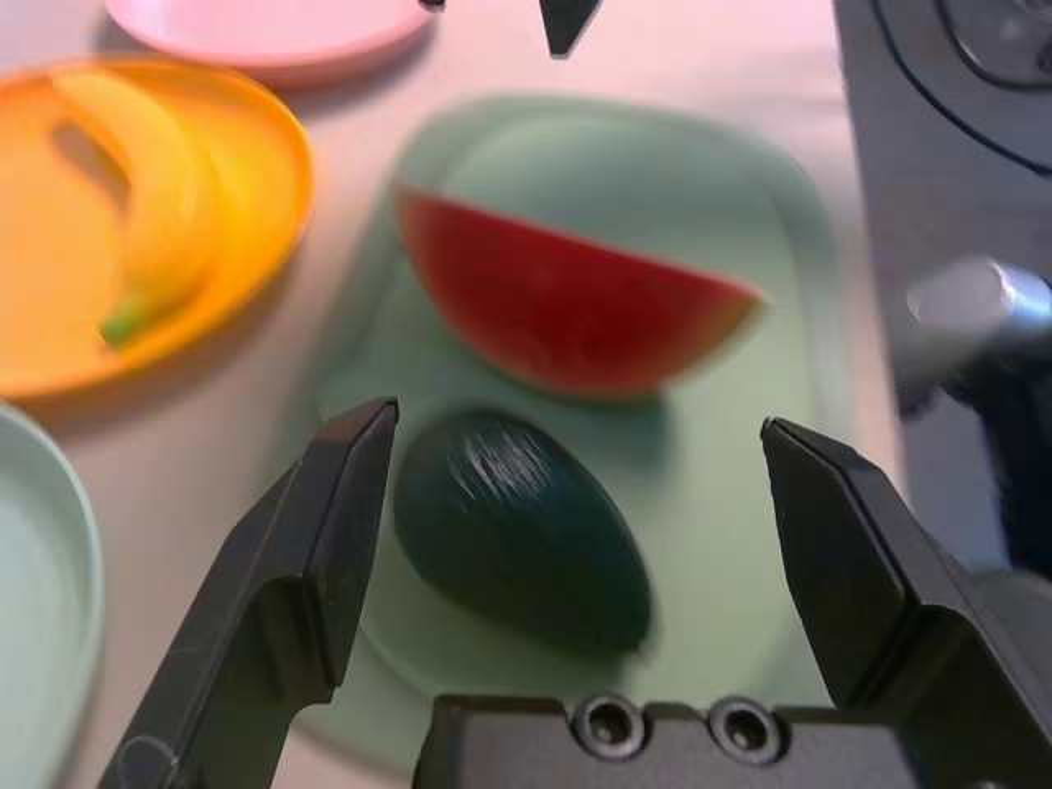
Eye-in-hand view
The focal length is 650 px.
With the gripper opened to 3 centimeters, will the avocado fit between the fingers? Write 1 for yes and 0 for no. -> 0
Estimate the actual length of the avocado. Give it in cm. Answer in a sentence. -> My estimate is 7.4 centimeters.
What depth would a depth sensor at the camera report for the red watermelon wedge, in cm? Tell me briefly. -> Maybe 20.4 centimeters.
